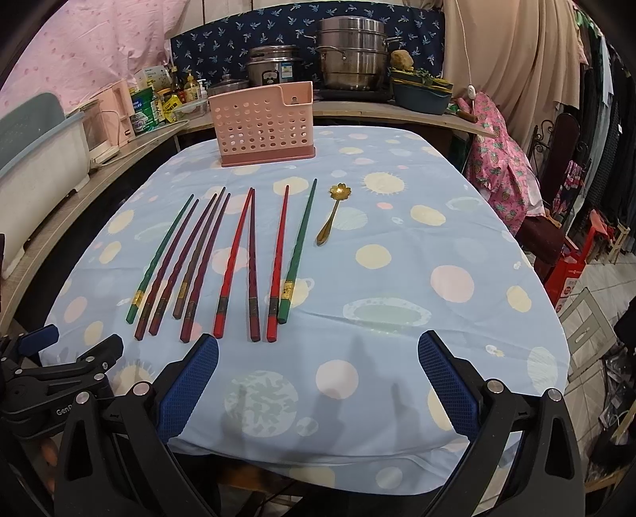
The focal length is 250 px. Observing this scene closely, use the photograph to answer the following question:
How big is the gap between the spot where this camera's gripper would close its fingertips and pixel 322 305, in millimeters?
75

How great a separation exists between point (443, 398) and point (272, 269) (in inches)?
7.42

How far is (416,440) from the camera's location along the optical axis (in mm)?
123

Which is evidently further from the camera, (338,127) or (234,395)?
(338,127)

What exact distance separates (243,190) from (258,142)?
118mm

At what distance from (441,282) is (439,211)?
12.4cm

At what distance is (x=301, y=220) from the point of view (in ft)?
0.938

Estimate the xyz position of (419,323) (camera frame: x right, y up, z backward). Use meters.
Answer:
(0.081, -0.045, -0.186)

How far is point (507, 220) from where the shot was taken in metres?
0.769

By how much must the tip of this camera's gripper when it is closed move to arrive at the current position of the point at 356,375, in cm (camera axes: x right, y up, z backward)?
(2.5, -3.9, -3.2)

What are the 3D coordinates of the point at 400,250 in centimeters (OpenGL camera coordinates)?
(8.3, 1.7, -24.4)

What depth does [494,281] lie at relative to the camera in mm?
207

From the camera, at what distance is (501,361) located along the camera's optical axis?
150 mm

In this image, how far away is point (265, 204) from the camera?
31.4cm

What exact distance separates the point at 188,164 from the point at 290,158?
0.252 m

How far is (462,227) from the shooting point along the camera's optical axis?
267 mm

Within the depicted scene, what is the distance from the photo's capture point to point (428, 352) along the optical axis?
10.3 centimetres

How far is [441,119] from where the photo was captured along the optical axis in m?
0.645

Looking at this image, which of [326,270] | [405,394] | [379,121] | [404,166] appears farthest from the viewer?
[379,121]

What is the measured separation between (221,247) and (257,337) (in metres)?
0.126

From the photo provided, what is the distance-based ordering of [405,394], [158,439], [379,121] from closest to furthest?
[158,439] → [405,394] → [379,121]

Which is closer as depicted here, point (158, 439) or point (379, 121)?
point (158, 439)

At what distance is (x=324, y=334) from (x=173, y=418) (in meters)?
0.135

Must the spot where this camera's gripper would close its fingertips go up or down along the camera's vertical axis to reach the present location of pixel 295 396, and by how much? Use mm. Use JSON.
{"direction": "down", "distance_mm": 51}

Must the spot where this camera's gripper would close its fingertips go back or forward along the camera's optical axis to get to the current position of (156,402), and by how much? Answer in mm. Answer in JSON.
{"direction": "back", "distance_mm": 71}

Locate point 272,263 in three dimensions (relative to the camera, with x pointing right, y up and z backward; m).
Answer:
(-0.047, 0.004, -0.241)
